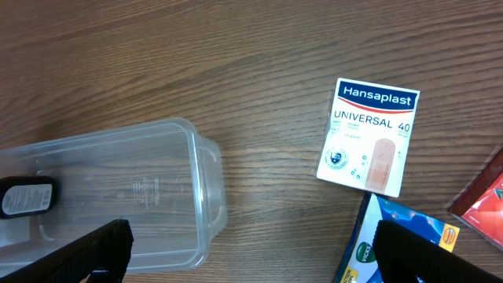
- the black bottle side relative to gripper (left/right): Left.
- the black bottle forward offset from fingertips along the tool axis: 19.2 cm.
